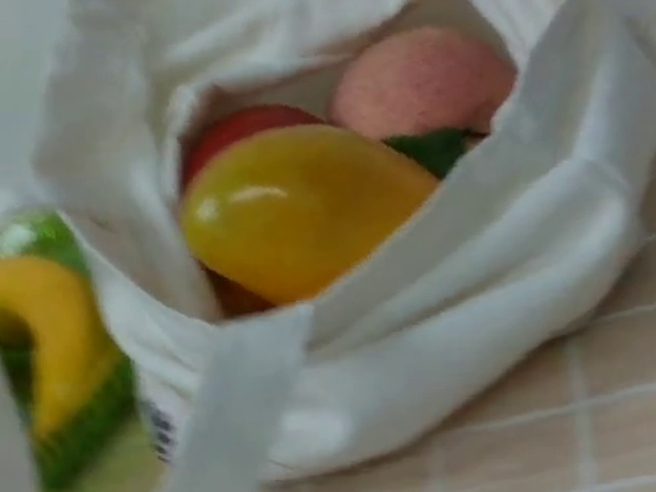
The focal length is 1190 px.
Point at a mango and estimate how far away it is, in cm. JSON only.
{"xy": [297, 207], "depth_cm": 38.4}
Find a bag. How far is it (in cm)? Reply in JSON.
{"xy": [510, 247], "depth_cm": 35.8}
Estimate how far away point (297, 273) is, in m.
0.39
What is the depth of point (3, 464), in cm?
40.8
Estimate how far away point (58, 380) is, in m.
0.45
